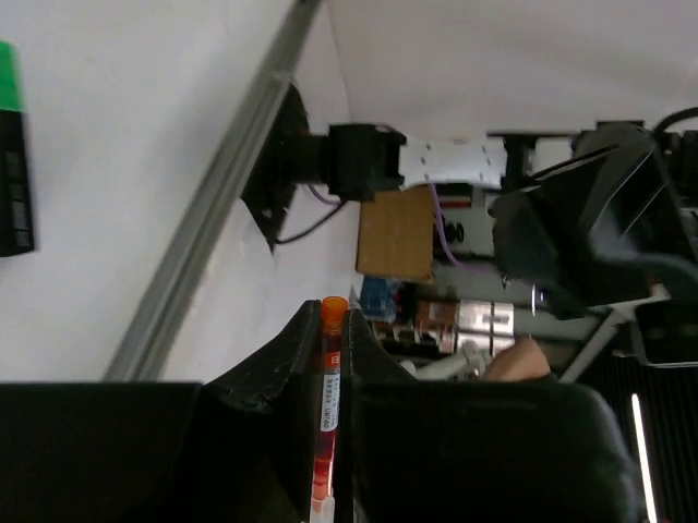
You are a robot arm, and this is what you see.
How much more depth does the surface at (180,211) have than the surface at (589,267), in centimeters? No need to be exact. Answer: Roughly 9 cm.
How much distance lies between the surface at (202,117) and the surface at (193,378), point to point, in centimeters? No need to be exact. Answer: Roughly 24 cm.
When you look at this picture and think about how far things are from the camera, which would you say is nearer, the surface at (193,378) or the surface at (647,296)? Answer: The surface at (647,296).
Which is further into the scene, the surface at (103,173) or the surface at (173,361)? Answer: The surface at (173,361).
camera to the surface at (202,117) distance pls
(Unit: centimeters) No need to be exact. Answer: Roughly 38 cm.
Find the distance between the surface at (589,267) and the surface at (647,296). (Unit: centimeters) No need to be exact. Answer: Roughly 4 cm.
